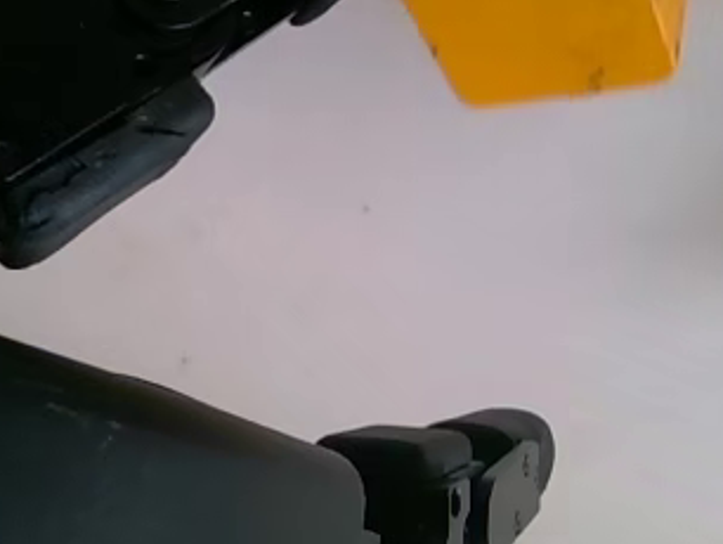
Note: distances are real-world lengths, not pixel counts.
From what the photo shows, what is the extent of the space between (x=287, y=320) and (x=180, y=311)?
67 millimetres

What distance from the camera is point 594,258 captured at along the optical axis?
337 mm

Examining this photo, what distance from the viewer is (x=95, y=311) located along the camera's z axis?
52.4 centimetres

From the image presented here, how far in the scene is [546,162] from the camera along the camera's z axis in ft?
0.980

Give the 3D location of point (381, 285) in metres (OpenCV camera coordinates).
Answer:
(0.008, 0.005, 0.399)

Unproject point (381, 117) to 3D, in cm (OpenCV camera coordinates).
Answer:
(0.6, -5.1, 30.3)

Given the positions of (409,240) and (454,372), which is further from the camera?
(454,372)

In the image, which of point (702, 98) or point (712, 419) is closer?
point (702, 98)

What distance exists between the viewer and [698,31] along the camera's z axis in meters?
0.238

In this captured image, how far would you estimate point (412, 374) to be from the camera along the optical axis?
469 millimetres

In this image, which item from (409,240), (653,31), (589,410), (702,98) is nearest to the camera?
(653,31)

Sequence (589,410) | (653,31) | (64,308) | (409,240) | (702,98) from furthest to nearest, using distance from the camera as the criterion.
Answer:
(64,308) > (589,410) > (409,240) > (702,98) > (653,31)

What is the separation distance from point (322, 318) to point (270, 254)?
0.169 feet

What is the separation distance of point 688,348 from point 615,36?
0.220 meters

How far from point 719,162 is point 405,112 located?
0.094 metres

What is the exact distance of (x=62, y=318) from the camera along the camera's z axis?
0.554m

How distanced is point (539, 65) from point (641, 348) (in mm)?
217

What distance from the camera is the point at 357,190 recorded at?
34.3 cm

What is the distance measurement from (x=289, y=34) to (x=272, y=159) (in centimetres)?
6.8

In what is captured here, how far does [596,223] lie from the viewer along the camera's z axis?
32.0 centimetres

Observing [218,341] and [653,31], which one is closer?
[653,31]

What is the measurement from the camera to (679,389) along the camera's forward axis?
402 millimetres

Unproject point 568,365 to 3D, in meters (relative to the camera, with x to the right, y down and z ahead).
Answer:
(0.088, 0.040, 0.412)
